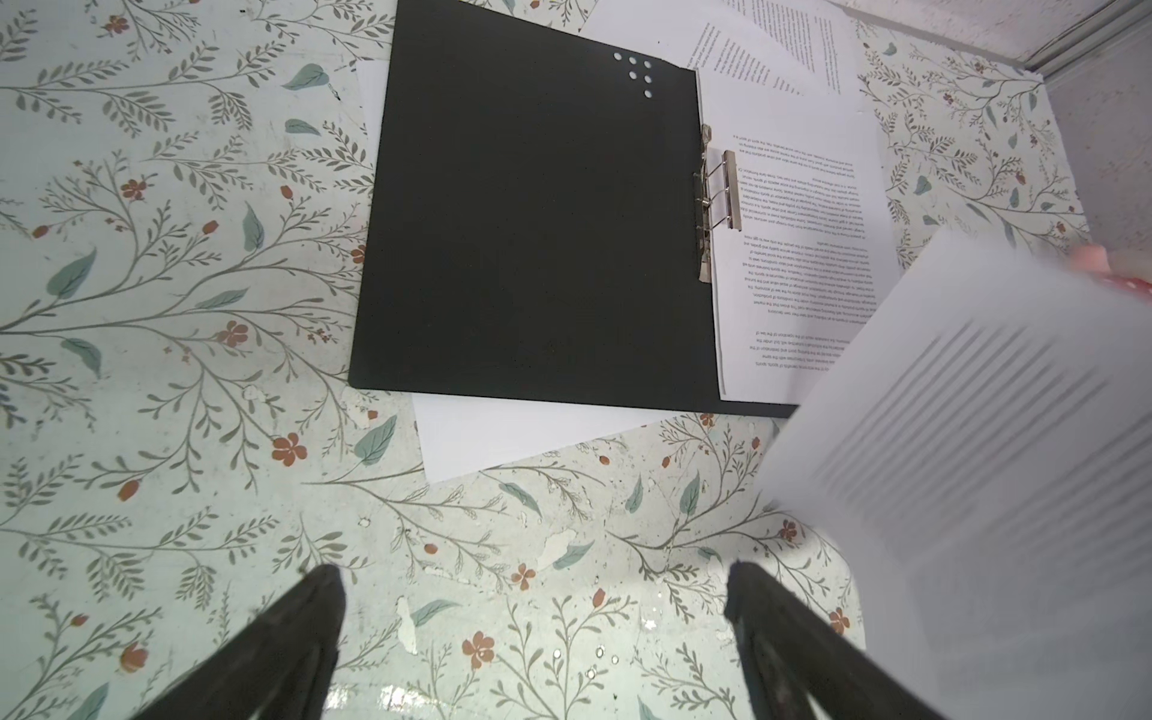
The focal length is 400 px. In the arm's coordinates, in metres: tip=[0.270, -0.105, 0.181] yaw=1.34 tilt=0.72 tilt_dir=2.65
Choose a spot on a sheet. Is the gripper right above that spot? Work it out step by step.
Sheet: at (806, 271)
Spot straight below the gripper: (479, 503)
Offset right in the picture ≈ 0.293 m
Offset up in the picture ≈ 0.181 m
Picture right, in the arm's axes = (cos(yaw), sin(yaw)) = (cos(1.34), sin(1.34)) = (0.229, 0.973)
Picture up, in the arm's axes = (-sin(yaw), cos(yaw)) = (-0.973, 0.229)
Move = offset right · picture right + offset up · picture up = 0.293 · (0.229, 0.973) + 0.181 · (-0.973, 0.229) = (-0.109, 0.327) m
Goal = tip + move = (0.270, -0.105) + (-0.109, 0.327) = (0.161, 0.222) m
Distance to move = √((-0.109)² + 0.327²) = 0.345 m
Lined up (within 0.02 m)? 0.345 ≥ 0.02, so no
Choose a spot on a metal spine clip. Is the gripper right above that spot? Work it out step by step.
Metal spine clip: at (729, 186)
Spot straight below the gripper: (479, 503)
Offset right in the picture ≈ 0.210 m
Offset up in the picture ≈ 0.242 m
Picture right, in the arm's axes = (cos(yaw), sin(yaw)) = (cos(1.34), sin(1.34)) = (0.229, 0.973)
Picture up, in the arm's axes = (-sin(yaw), cos(yaw)) = (-0.973, 0.229)
Move = offset right · picture right + offset up · picture up = 0.210 · (0.229, 0.973) + 0.242 · (-0.973, 0.229) = (-0.187, 0.260) m
Goal = tip + move = (0.270, -0.105) + (-0.187, 0.260) = (0.083, 0.155) m
Distance to move = √((-0.187)² + 0.260²) = 0.320 m
Lined up (within 0.02 m)? 0.320 ≥ 0.02, so no
